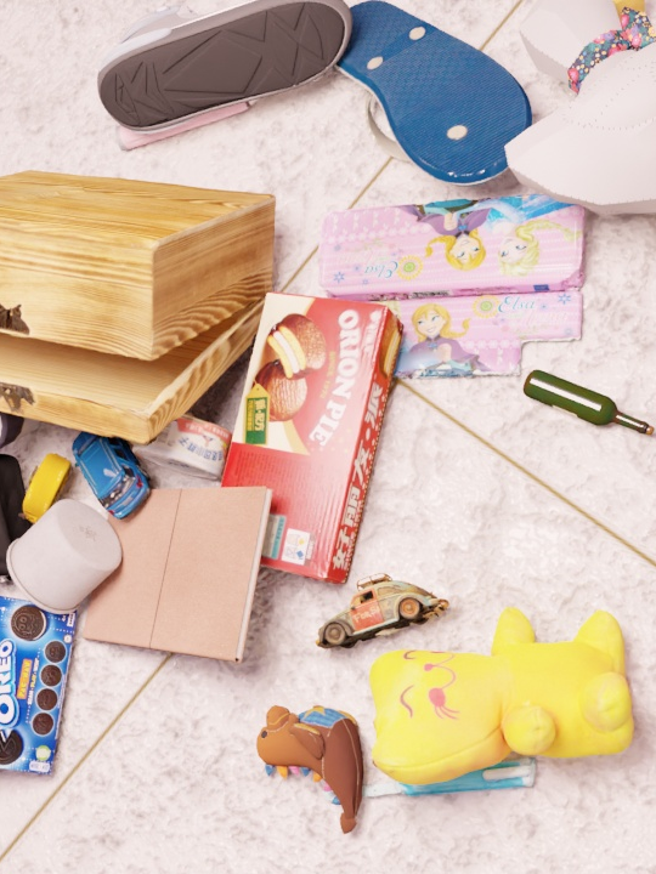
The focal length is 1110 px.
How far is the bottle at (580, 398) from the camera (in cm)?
89.7
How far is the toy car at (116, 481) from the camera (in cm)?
103.5
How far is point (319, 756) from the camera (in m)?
0.86
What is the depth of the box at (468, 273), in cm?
97.2
